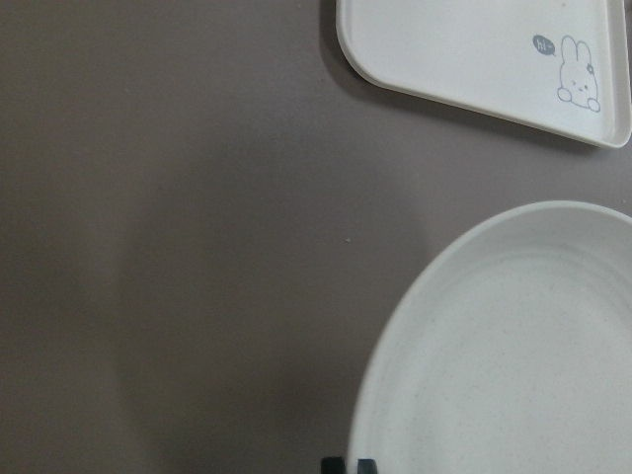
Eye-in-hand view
(1) Work out whether the spot at pixel (244, 350) or the spot at pixel (482, 308) is the more distant one.
Solution: spot at pixel (244, 350)
(2) What is the true 3D distance from the spot at pixel (482, 308) to the spot at pixel (132, 428), in centimeters?
Solution: 16.6
(3) From where the camera sits, does the spot at pixel (132, 428) lie nearer than the spot at pixel (536, 167)?
Solution: Yes
(4) From where the camera stands, is the spot at pixel (297, 172) or the spot at pixel (38, 377) closer?
Solution: spot at pixel (38, 377)
(5) Give the depth of the spot at pixel (186, 131) relative to the camera. [centimeters]
Solution: 23.6
